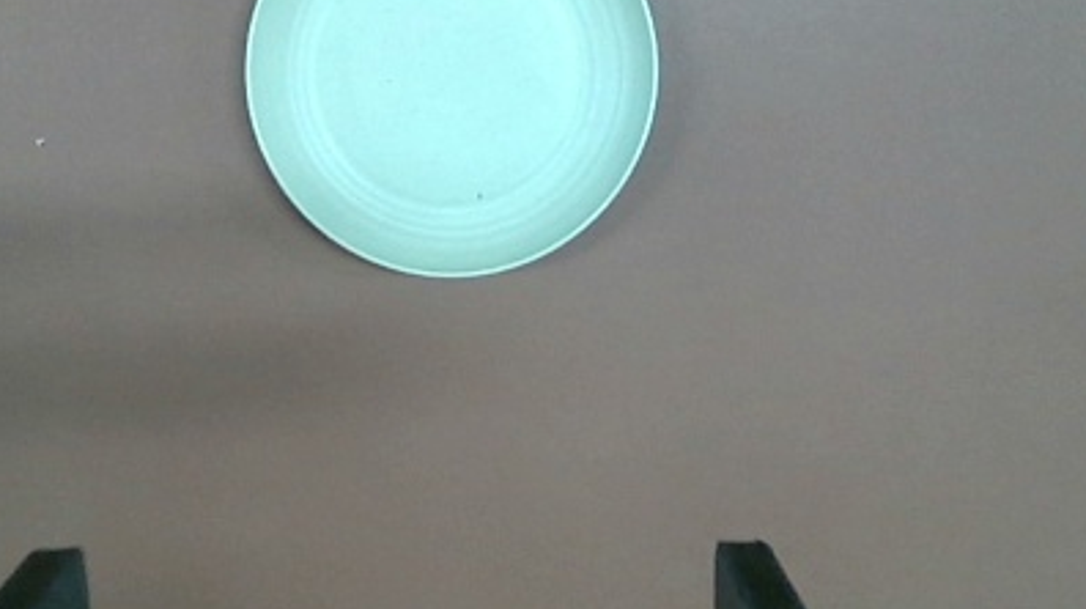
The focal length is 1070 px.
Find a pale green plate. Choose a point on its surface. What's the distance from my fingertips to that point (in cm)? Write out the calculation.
Where the fingertips would meet: at (402, 566), depth ~ 16.4 cm
Pale green plate: at (451, 39), depth ~ 59.7 cm
Forward = object depth - fingertip depth = 59.7 - 16.4 = 43.3 cm
Right of the fingertips ~ -0.1 cm
Down from the fingertips ~ -13.8 cm
Total distance = sqrt(forward**2 + right**2 + down**2) = sqrt(43.3**2 + (-0.1)**2 + (-13.8)**2) = 45.4 cm
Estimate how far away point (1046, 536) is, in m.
0.641
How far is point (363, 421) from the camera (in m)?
0.626
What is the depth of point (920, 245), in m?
0.619
